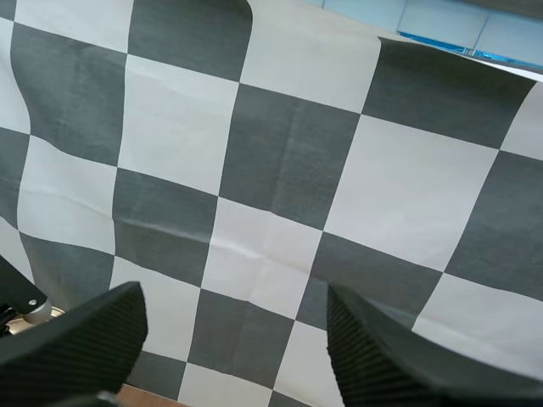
i need the depth for point (x=352, y=262)
In mm, please. Number only.
Answer: 445
i need the depth for point (x=392, y=308)
In mm, please. Number only.
Answer: 452
i need the depth for point (x=151, y=170)
In mm, please. Number only.
Answer: 477
i need the depth for point (x=239, y=52)
In mm, please. Number only.
Answer: 406
i need the depth for point (x=317, y=354)
In mm, please. Number only.
Answer: 508
i need the depth for point (x=297, y=245)
In mm, please. Number only.
Answer: 465
